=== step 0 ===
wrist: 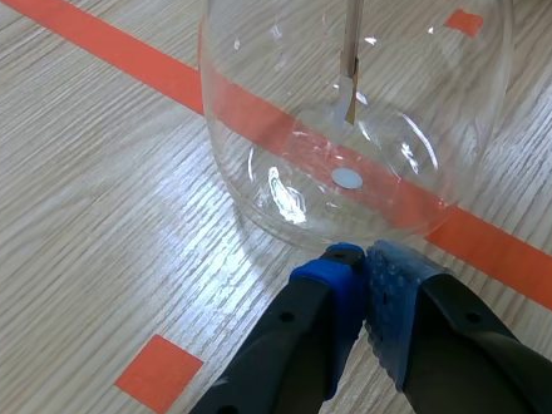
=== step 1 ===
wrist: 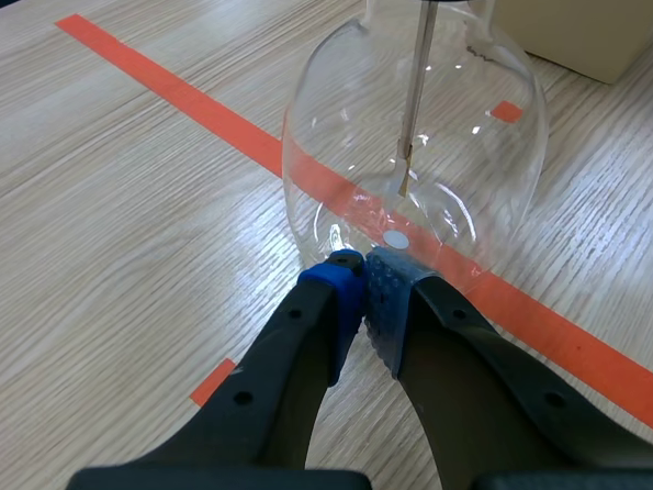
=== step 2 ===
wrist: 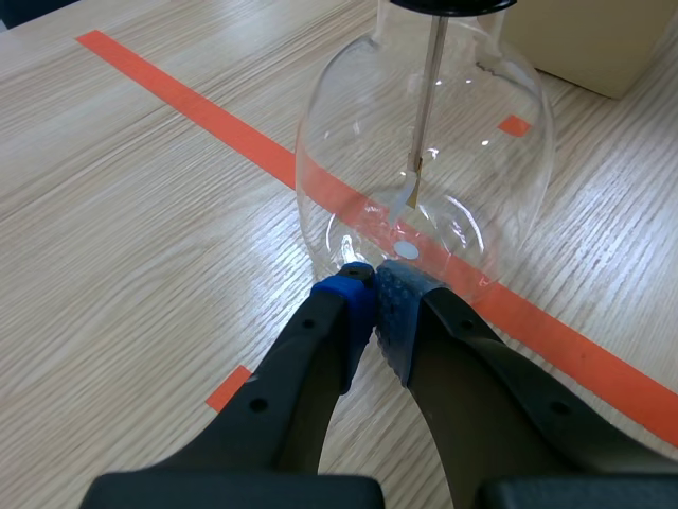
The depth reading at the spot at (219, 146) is 248mm.
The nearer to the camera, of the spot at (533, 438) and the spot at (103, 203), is the spot at (533, 438).
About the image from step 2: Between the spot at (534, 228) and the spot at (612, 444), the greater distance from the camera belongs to the spot at (534, 228).
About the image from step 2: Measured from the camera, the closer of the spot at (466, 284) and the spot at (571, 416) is the spot at (571, 416).
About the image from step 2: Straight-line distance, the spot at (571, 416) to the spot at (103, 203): 237mm.
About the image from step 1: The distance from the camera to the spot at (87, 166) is 242mm.
